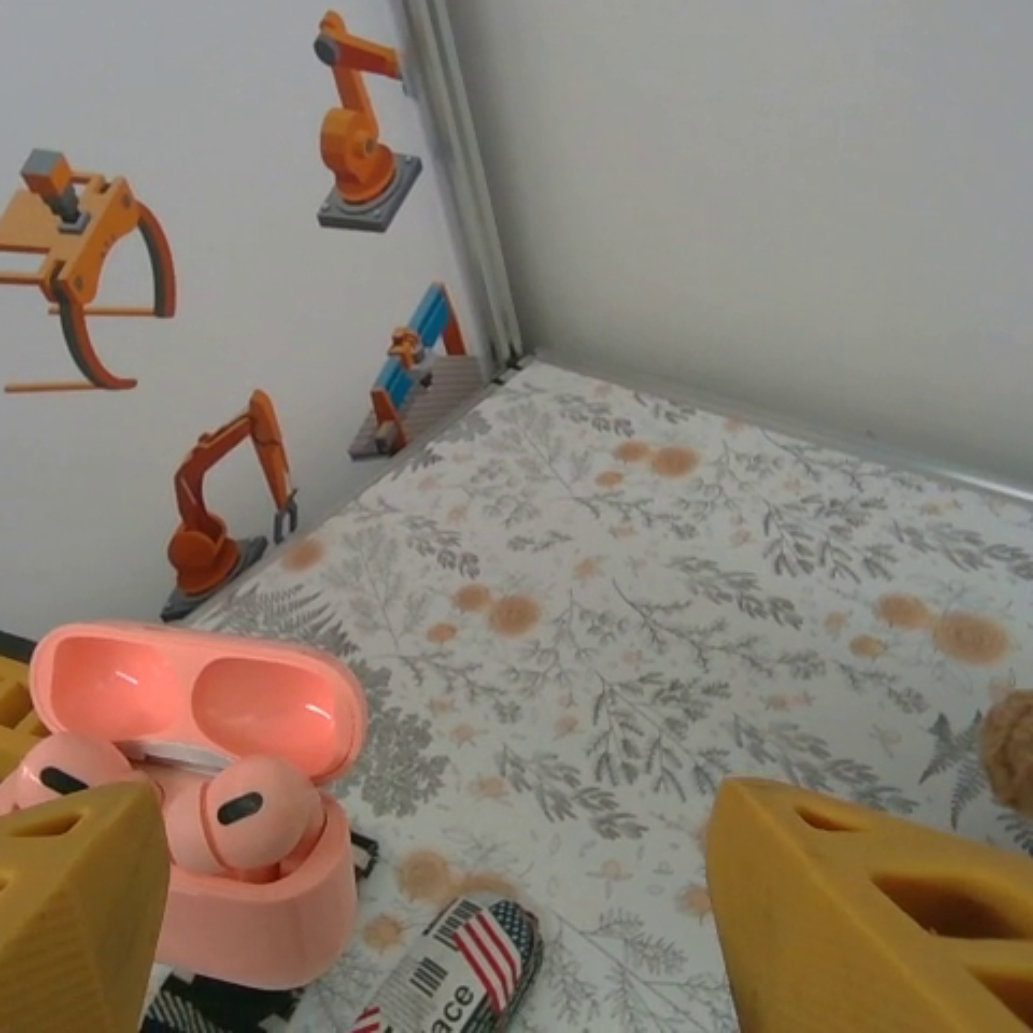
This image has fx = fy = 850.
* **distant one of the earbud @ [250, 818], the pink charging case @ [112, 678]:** pink charging case
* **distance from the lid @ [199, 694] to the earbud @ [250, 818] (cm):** 2.4
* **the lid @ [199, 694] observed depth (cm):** 13.4
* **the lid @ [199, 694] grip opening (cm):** 1.9
